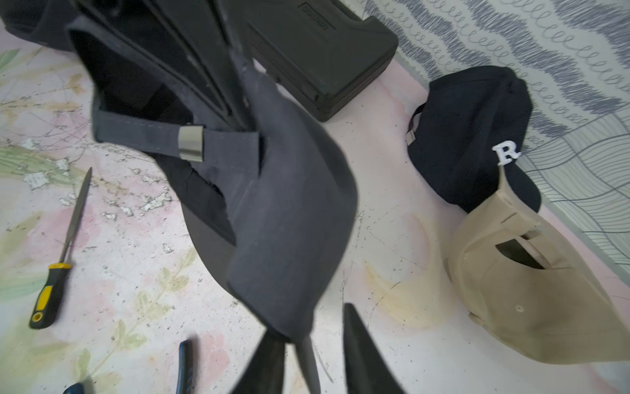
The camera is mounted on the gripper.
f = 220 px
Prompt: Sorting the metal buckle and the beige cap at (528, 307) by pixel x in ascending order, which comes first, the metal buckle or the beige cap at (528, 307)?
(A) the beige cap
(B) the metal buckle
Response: (B) the metal buckle

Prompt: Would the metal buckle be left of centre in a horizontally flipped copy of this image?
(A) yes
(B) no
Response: (B) no

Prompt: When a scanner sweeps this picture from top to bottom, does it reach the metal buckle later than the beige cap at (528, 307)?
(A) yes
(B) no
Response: (B) no

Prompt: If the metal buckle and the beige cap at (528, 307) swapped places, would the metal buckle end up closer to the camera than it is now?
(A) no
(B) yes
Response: (A) no

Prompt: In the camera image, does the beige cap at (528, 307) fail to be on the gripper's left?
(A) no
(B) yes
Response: (B) yes

